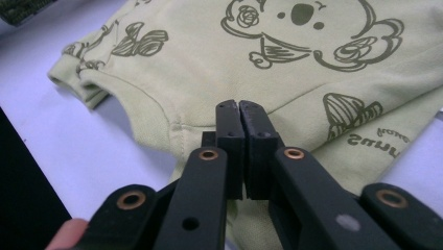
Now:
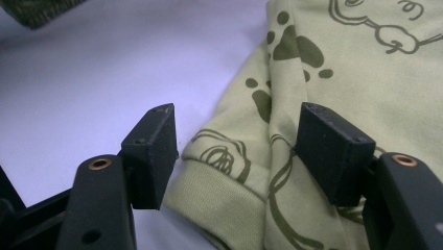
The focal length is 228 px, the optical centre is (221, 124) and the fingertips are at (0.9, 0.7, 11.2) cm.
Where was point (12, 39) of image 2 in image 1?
[4, 34]
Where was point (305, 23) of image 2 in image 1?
out of view
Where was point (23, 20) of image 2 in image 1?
[9, 20]
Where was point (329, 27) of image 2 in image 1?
out of view
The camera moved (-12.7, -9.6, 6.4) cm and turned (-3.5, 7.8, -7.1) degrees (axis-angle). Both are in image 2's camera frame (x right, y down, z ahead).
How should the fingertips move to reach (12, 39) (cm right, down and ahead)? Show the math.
In image 1: (4, 34)
Lens distortion: small
Without the rotation = (4, 34) rotated by (3.5, -7.8, 7.1) degrees = (-56, -32)
Parallax in y = -32 − 39 = -71 px
Pixels from centre = -32 − 124 = -156 px
Depth = (focal length × move down − pixels from centre × move ahead) / parallax = (228 × (-9.6) − (-156) × 6.4) / (-71) = (-2188.8 − (-998.4)) / (-71) = -1190.4 / (-71) = 16.8 cm
Right of the camera ≈ -15.5 cm
Down from the camera ≈ -6.4 cm
Offset = (right, down, depth) − fingertips = (-15.5, -6.4, 16.8) − (0.9, 0.7, 11.2) = (-16.4, -7.1, 5.6) cm
Is that point where the fingertips would close? no
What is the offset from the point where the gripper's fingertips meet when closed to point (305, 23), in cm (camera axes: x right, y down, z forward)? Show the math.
In image 1: out of view, so can't triangulate
Estimated depth ≈ 13.6 cm
Right of the camera = (x − centre x) × depth / focal length = (305 − 221) × 13.6 / 228 = 5.0 cm
Down from the camera = (y − centre y) × depth / focal length = (23 − 124) × 13.6 / 228 = -6.0 cm
Offset = (right, down, depth) − fingertips = (5.0, -6.0, 13.6) − (0.9, 0.7, 11.2) = (4.1, -6.7, 2.4) cm
Is that point where the fingertips would close? no
